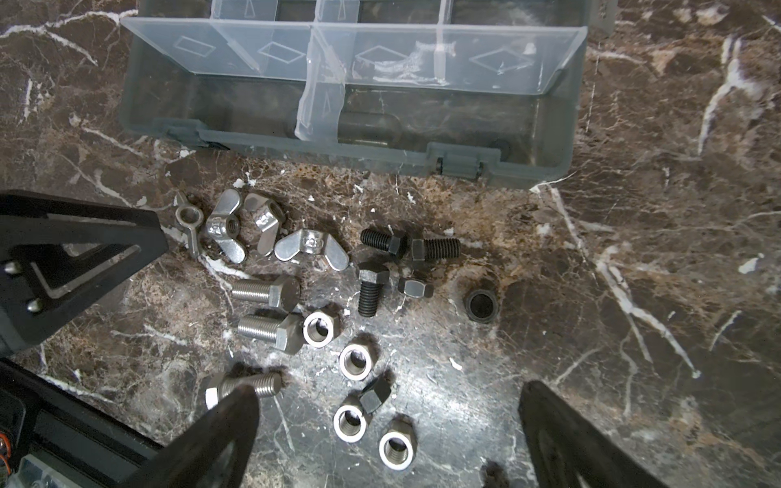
(1) After the wrist spins the camera half a turn around its viewing axis, where would the marble be relative to the black nut at (375, 393): left or right?
Solution: Left.
(2) If this photo were rotated 90 degrees clockwise, would the black nut at (375, 393) be below or above the marble?
Solution: Above.
